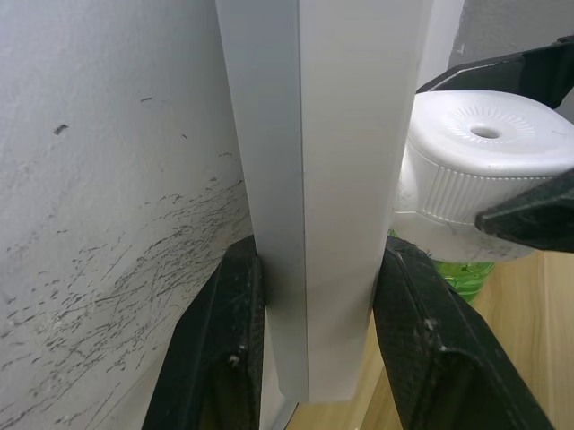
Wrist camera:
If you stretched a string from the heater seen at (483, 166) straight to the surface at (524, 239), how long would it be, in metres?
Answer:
Estimated: 0.022 metres.
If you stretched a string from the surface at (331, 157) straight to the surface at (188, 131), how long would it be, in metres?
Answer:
Estimated: 0.054 metres.
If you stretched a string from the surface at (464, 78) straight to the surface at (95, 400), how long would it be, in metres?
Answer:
Estimated: 0.176 metres.
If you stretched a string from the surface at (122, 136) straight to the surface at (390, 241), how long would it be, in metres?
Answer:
Estimated: 0.068 metres.
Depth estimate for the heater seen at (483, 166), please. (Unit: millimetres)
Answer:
The camera is 91 millimetres from the heater seen at (483, 166).
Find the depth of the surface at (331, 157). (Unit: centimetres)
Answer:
It's 6.3 centimetres away.
